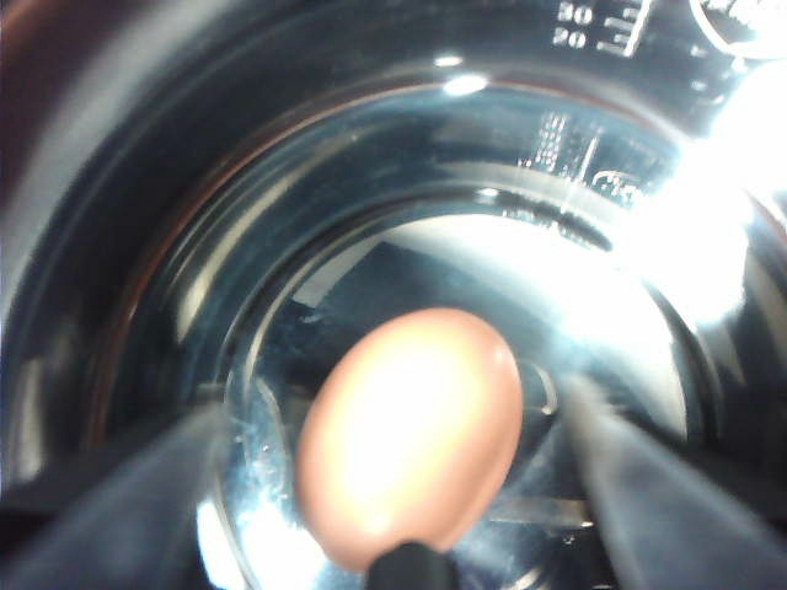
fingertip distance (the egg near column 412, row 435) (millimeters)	34
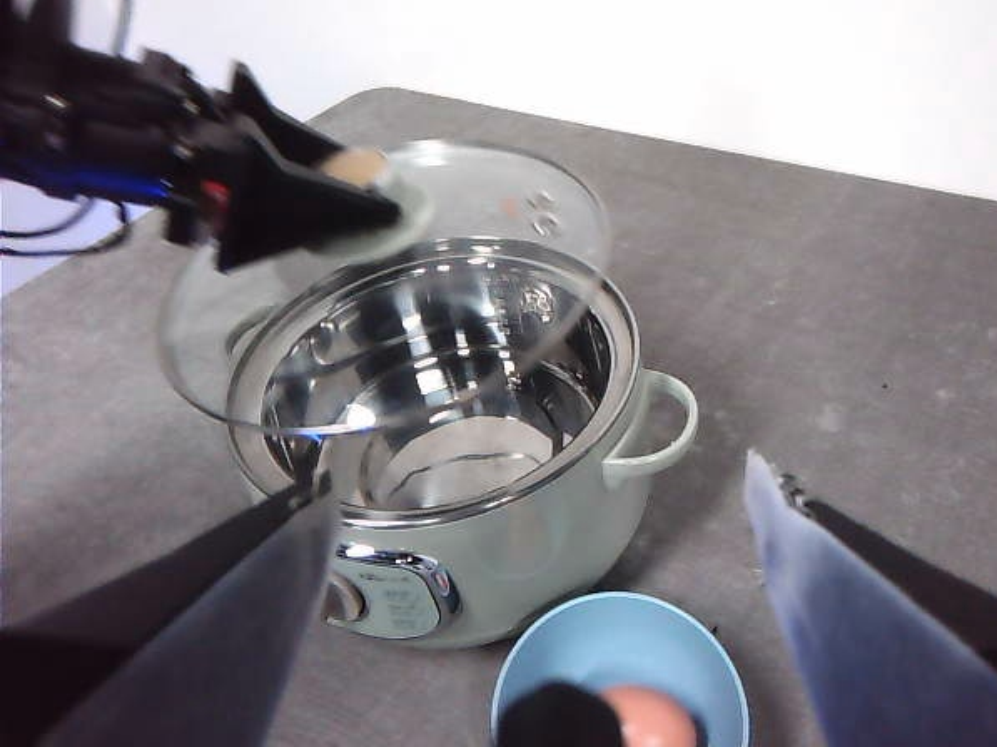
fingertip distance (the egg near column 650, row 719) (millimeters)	286
